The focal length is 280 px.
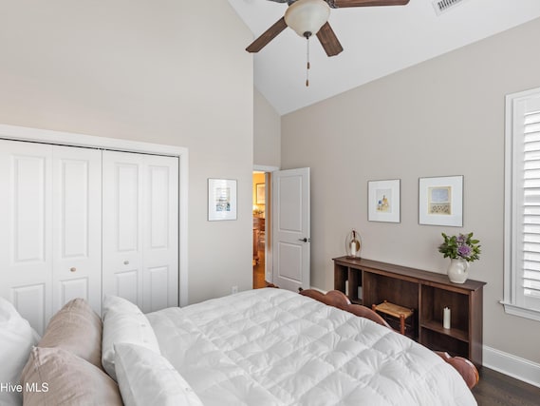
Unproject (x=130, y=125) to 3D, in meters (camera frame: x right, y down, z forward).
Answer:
(-1.34, -0.74, 2.67)

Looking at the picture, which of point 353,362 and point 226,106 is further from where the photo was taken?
point 226,106

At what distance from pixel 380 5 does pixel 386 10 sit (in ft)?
4.11

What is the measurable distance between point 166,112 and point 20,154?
1.27 meters

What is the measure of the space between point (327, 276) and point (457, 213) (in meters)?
1.87

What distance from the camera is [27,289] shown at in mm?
2194

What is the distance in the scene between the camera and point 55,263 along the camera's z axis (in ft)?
7.59

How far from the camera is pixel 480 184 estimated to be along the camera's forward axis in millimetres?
2661

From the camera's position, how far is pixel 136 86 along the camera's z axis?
2.71m

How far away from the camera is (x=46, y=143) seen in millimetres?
2270

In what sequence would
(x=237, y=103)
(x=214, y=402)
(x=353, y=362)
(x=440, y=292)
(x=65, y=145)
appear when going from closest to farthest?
1. (x=214, y=402)
2. (x=353, y=362)
3. (x=65, y=145)
4. (x=440, y=292)
5. (x=237, y=103)

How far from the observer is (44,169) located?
2258 mm

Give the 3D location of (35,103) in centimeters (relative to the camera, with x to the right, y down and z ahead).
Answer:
(-189, -80, 224)

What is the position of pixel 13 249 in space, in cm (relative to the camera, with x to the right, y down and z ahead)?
(-199, 36, 215)

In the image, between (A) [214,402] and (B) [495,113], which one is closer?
(A) [214,402]

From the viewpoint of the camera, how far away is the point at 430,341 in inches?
115

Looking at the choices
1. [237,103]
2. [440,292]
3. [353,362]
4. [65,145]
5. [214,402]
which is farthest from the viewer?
[237,103]

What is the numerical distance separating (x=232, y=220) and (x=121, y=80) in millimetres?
1827

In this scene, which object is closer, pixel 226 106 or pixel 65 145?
pixel 65 145

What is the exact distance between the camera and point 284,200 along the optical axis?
454 cm

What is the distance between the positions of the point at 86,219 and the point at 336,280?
2.84 meters

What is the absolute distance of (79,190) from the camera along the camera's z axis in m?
2.41

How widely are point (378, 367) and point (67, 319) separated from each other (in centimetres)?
145
